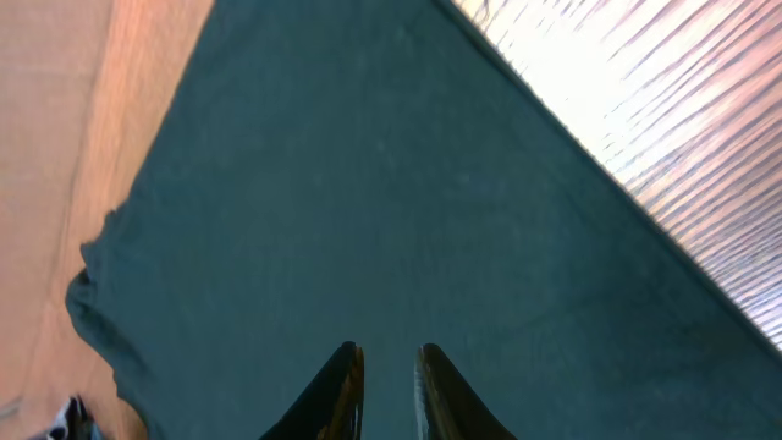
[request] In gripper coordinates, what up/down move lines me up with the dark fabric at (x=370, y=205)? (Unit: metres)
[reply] It's 0.033 metres down in the gripper's frame.
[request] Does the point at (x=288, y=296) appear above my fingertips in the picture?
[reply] Yes.
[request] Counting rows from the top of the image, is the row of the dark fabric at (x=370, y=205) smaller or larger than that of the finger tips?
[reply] The row number is smaller for the dark fabric at (x=370, y=205).
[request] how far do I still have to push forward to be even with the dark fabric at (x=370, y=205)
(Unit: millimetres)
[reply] 176 millimetres forward.
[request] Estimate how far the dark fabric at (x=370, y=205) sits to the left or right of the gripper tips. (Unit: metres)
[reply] I'd say 0.012 metres left.
